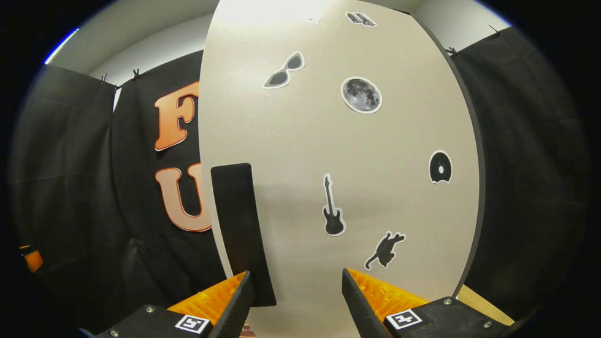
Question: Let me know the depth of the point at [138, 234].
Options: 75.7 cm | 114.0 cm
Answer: 75.7 cm

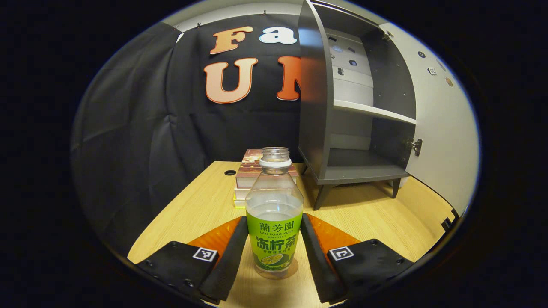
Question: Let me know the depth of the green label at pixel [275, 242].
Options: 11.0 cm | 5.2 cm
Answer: 11.0 cm

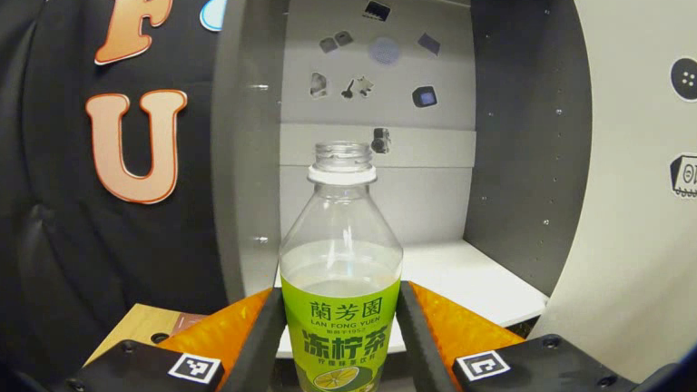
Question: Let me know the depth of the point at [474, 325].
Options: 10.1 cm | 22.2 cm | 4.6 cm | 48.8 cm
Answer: 10.1 cm

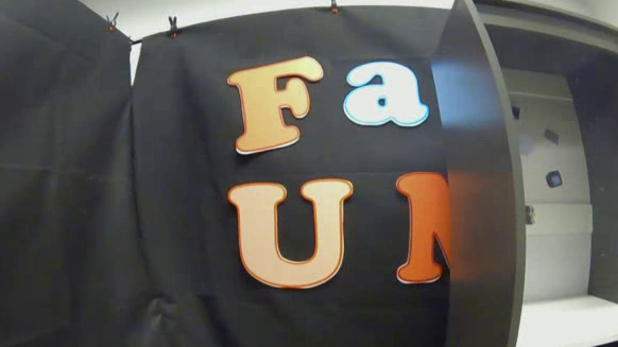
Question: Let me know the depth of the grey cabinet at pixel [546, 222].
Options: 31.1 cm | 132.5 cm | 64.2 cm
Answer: 64.2 cm

